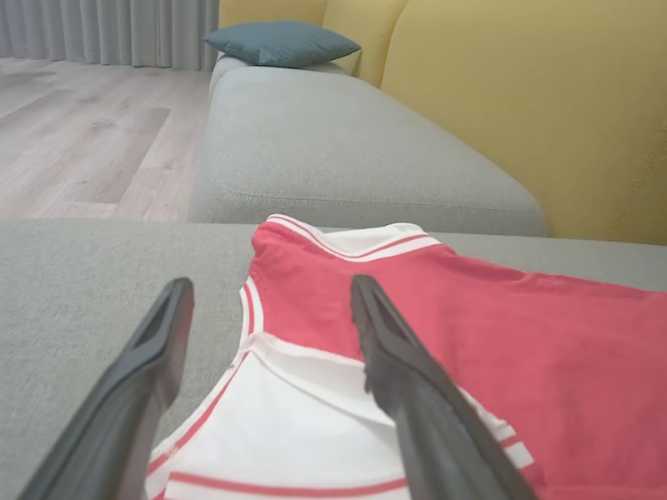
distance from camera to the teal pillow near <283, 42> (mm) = 1529
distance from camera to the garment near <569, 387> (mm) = 260
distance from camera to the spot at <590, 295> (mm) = 360
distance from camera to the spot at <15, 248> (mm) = 311
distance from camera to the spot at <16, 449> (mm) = 168
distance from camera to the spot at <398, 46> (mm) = 1433
